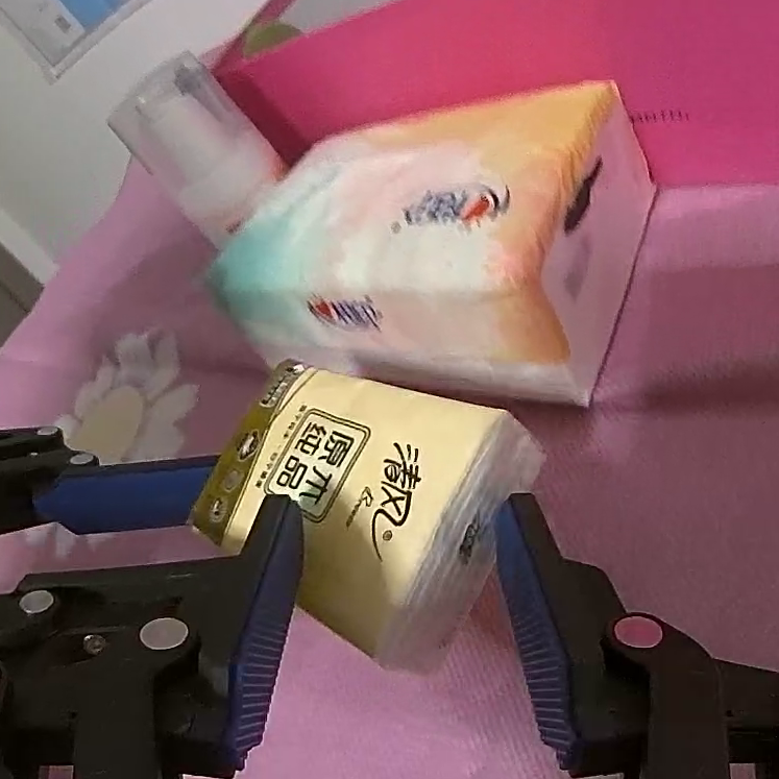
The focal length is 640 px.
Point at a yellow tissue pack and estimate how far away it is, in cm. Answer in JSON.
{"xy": [399, 481], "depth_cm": 12.0}
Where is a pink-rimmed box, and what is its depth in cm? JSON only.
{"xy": [771, 44], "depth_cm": 13.7}
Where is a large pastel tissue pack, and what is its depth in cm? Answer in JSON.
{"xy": [463, 246], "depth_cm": 14.7}
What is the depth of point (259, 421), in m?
0.154
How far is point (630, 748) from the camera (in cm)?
6.4
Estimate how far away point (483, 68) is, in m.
0.191
